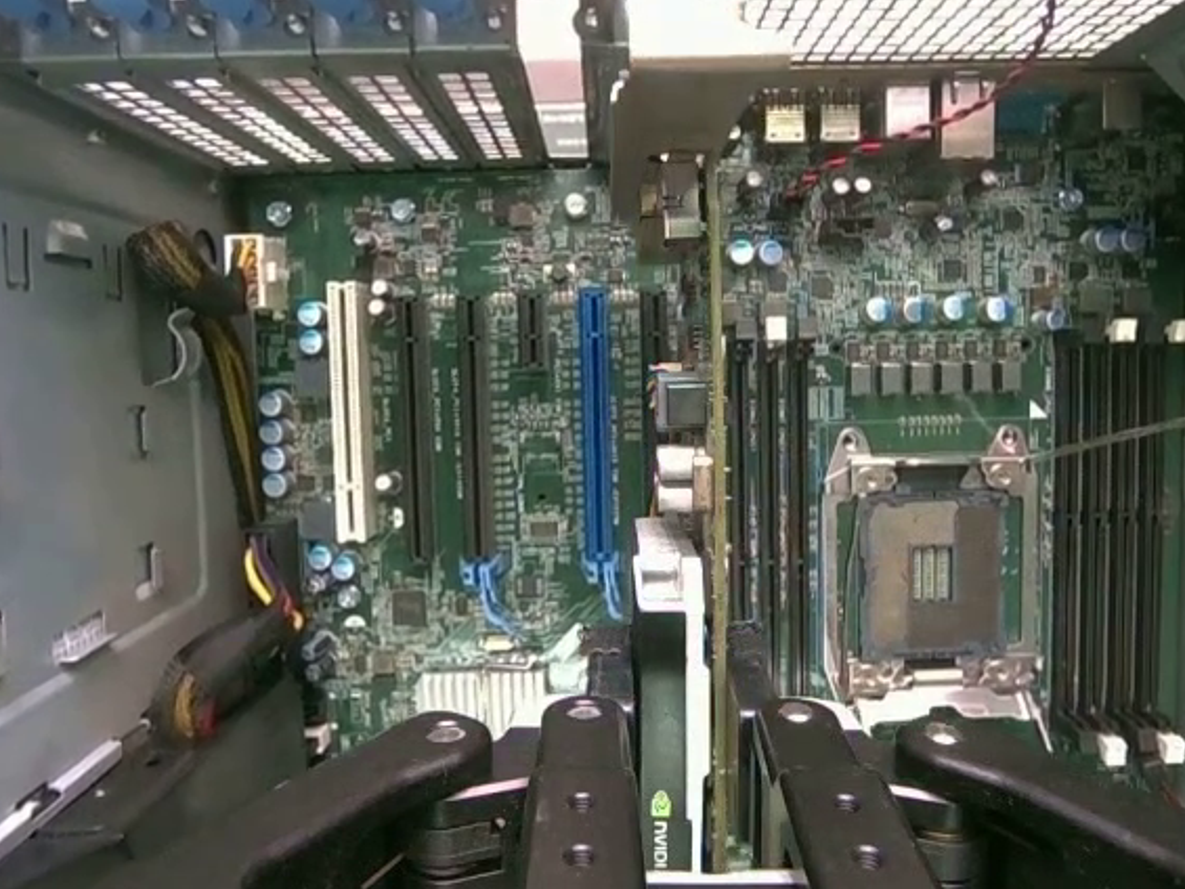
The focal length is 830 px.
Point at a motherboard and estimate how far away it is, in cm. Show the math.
Pixel: (485, 370)
Endpoints: (262, 444), (1174, 415)
Span in the image = sqrt((1174 - 262)^2 + (444 - 415)^2) = 912 px
True span ≈ 31.4 cm
Depth = focal length * true span / span in the image = 830 * 31.4 / 912 = 28.6 cm
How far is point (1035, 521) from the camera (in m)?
0.29
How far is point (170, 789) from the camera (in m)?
0.19
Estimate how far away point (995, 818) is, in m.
0.09
